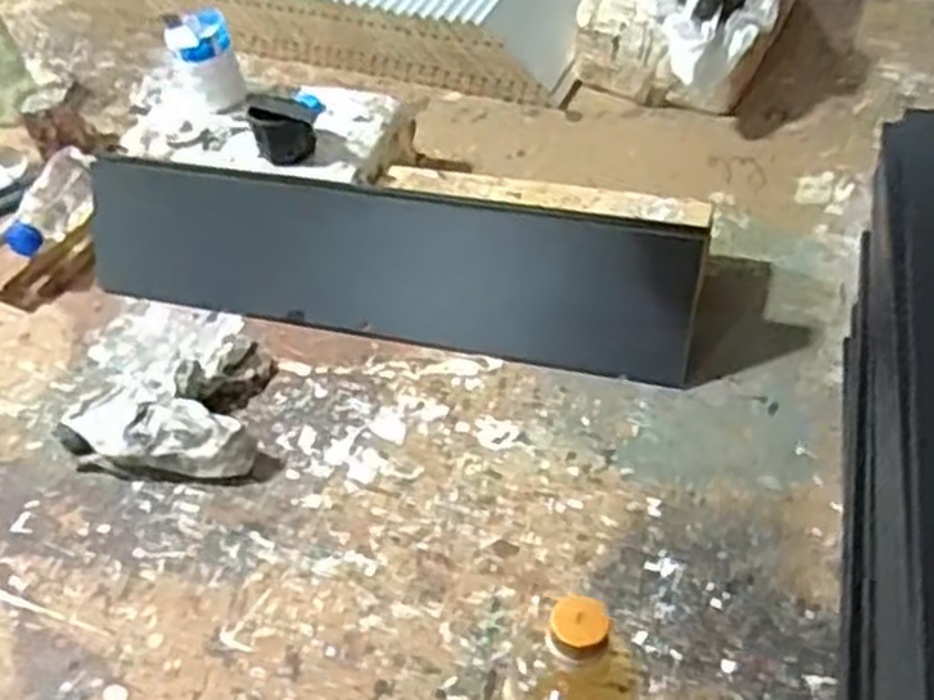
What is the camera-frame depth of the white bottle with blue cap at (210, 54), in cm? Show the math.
Edge pixels: (189, 12), (221, 113)
Real span across the view ~ 11.1 cm
Span in pixels = sqrt((221 - 189)**2 + (113 - 12)**2) = 106 px
Focal length ~ 970 px
Distance = focal length * real span / span in pixels = 970 * 11.1 / 106 = 101.6 cm
